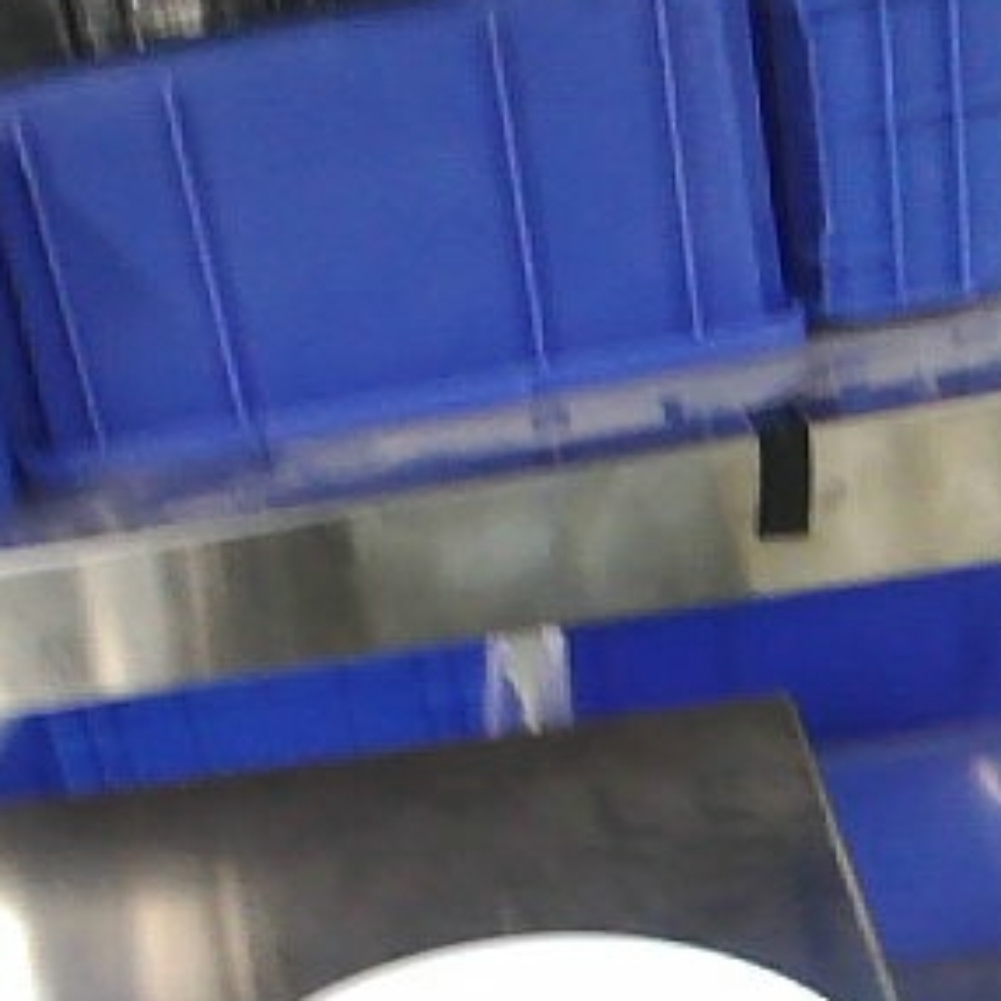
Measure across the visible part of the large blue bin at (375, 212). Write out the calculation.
Actual size: about 30.7 cm
Opposite edges: (20, 287), (757, 133)
Apparent size = sqrt((757 - 20)^2 + (287 - 133)^2) = 753 px
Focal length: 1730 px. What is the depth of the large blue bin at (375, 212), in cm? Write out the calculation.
Distance from the camera = focal length * actual size / apparent size = 1730 * 30.7 / 753 = 70.5 cm
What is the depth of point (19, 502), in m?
0.745
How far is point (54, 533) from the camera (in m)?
0.661
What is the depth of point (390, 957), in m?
0.534
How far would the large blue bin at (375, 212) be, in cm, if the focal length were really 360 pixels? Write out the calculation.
Distance from the camera = focal length * actual size / apparent size = 360 * 30.7 / 753 = 14.7 cm
